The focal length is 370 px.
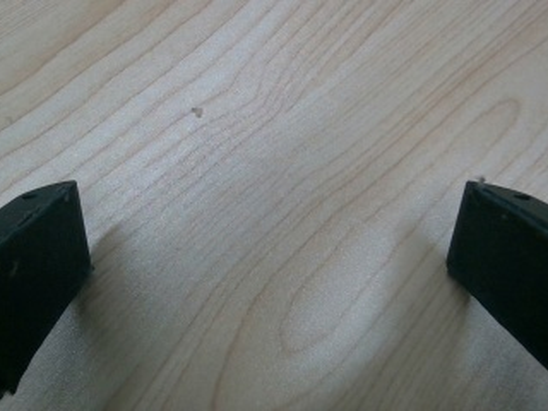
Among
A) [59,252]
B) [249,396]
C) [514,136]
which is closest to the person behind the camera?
[59,252]

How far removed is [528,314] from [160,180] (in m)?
0.106

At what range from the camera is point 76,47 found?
0.457ft

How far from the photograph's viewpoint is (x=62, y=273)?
0.078 metres

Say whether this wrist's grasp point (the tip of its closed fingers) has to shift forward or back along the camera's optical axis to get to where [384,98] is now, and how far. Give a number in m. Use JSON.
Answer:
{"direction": "forward", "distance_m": 0.031}

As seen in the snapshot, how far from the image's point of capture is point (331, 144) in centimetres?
13.6

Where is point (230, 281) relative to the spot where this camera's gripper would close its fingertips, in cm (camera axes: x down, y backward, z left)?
(1.7, -0.4, 1.4)

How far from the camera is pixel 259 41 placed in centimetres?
14.8

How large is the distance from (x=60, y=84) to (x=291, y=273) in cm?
11.0

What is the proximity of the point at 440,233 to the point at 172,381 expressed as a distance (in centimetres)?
9.8

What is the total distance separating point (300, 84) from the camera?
14.4 centimetres

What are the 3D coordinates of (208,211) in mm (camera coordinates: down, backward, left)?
(2, -124, 22)

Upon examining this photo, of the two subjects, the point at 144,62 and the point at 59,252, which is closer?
the point at 59,252

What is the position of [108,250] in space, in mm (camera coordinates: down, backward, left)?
(15, -117, 54)

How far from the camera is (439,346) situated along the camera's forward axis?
0.118 m

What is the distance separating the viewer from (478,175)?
137 mm

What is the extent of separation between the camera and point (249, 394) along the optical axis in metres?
0.109

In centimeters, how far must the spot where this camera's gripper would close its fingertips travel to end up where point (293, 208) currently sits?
1.7

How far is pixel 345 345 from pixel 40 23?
6.54 inches

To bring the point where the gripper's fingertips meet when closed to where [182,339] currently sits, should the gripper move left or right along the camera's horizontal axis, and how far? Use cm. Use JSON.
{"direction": "left", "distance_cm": 2.7}

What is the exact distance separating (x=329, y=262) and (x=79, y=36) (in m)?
0.129

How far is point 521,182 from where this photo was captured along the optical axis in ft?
0.450

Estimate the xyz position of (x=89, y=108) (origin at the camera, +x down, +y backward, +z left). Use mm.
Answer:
(-36, -131, 68)

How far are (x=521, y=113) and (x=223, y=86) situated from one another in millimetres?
113

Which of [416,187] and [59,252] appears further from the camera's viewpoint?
[416,187]

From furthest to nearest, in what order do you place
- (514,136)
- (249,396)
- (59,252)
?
(514,136), (249,396), (59,252)
